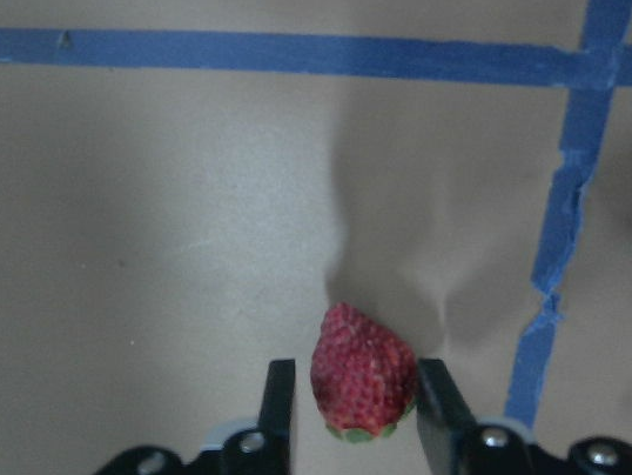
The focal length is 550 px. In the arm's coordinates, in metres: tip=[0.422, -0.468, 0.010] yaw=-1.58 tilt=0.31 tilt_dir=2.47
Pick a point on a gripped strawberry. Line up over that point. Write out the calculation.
Gripped strawberry: pixel (363, 372)
Spot straight below the gripper: (355, 393)
Error right in the picture ≈ 0.004 m
Error up in the picture ≈ 0.015 m
Picture right, in the arm's axes = (cos(yaw), sin(yaw)) = (cos(-1.58), sin(-1.58)) = (-0.009, -1.000)
Picture up, in the arm's axes = (-sin(yaw), cos(yaw)) = (1.000, -0.009)
Move = error right × picture right + error up × picture up = 0.004 × (-0.009, -1.000) + 0.015 × (1.000, -0.009) = (0.015, -0.004) m
New position = tip + move = (0.422, -0.468) + (0.015, -0.004) = (0.437, -0.472) m
Distance to move = √(0.015² + (-0.004)²) = 0.016 m
Lined up before moving (within 0.02 m)? 0.016 < 0.02, so yes
